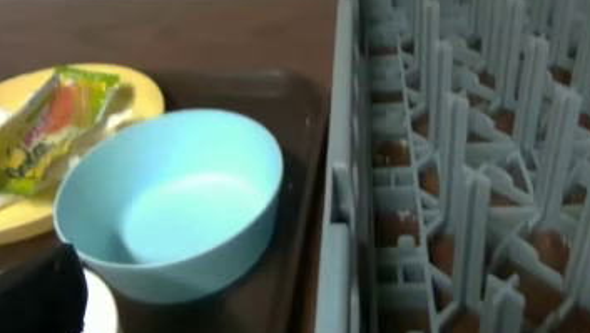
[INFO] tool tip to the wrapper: 32.4 cm
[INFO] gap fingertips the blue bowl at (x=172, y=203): 25.6 cm
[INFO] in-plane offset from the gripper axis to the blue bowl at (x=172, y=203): left 10.3 cm; down 12.6 cm
